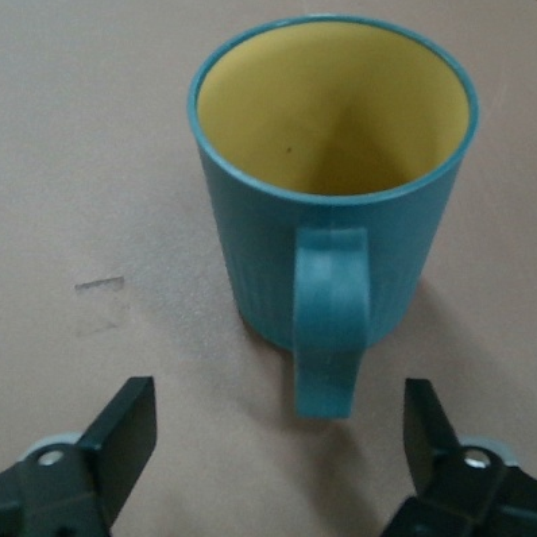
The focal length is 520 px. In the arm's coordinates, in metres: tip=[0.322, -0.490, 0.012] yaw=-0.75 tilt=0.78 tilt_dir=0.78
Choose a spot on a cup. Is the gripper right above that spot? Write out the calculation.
Cup: pixel (335, 240)
Going straight down, the gripper lands at: (281, 439)
Offset right in the image ≈ 0.016 m
Offset up in the image ≈ 0.020 m
Image right, in the arm's axes = (cos(yaw), sin(yaw)) = (cos(-0.75), sin(-0.75)) = (0.732, -0.682)
Image up, in the arm's axes = (-sin(yaw), cos(yaw)) = (0.682, 0.732)
Move = offset right × image right + offset up × image up = 0.016 × (0.732, -0.682) + 0.020 × (0.682, 0.732) = (0.025, 0.004) m
Goal = tip + move = (0.322, -0.490) + (0.025, 0.004) = (0.347, -0.486) m
Distance to move = √(0.025² + 0.004²) = 0.025 m
Lined up (within 0.02 m)? 0.025 ≥ 0.02, so no
